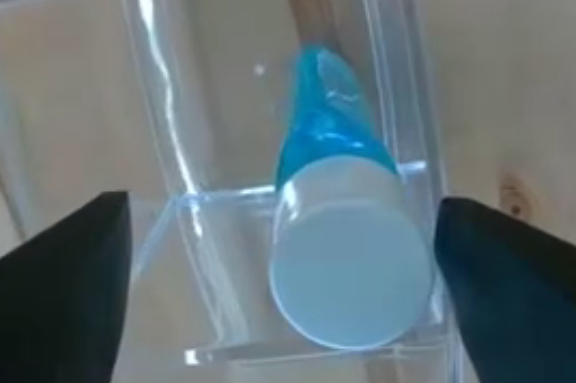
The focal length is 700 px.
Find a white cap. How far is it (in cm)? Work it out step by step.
Pixel: (351, 272)
Edges: (342, 346), (365, 160)
Apparent span = √((365 − 342)² + (346 − 160)²) = 187 px
True span ≈ 2.8 cm
Depth = focal length × true span / apparent span = 700 × 2.8 / 187 = 10.5 cm
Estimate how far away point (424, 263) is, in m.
0.099
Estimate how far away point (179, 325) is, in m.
0.230
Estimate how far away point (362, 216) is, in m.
0.099
